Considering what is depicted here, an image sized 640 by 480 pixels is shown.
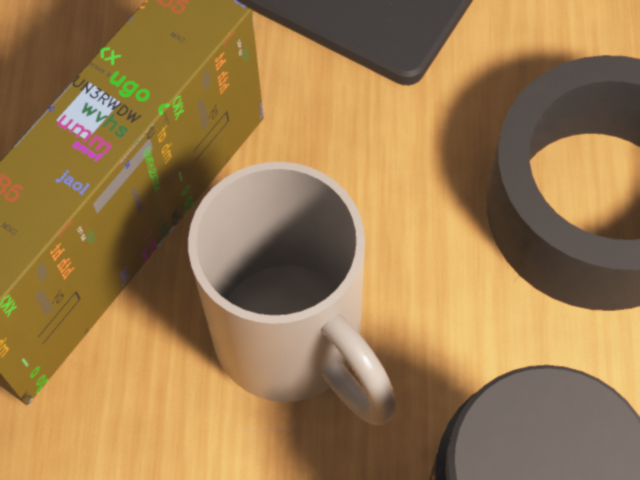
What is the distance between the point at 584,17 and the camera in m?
0.61

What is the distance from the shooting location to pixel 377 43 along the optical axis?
0.59 metres

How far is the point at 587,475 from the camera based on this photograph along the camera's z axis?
1.322ft

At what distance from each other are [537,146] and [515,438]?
202 mm

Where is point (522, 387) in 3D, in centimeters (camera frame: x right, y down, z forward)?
(6.8, 4.9, 41.5)

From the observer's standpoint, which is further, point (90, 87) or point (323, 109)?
point (323, 109)

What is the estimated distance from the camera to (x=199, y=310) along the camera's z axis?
55.4 cm

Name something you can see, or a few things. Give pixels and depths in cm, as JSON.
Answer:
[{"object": "mug", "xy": [286, 268], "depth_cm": 55.8}]

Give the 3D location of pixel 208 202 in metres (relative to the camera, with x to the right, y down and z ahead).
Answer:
(-0.042, -0.014, 0.466)

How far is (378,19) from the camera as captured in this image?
1.971 ft

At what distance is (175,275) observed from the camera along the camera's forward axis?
561 mm

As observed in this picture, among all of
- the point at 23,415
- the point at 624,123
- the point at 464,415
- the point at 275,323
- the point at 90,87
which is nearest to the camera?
the point at 464,415

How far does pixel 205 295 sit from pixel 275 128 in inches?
6.07

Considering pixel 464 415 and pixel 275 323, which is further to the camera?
pixel 275 323

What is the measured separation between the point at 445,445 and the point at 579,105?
0.20 m

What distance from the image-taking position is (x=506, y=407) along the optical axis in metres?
0.41

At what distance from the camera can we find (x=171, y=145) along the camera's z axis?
1.691 ft

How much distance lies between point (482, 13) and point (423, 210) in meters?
0.11
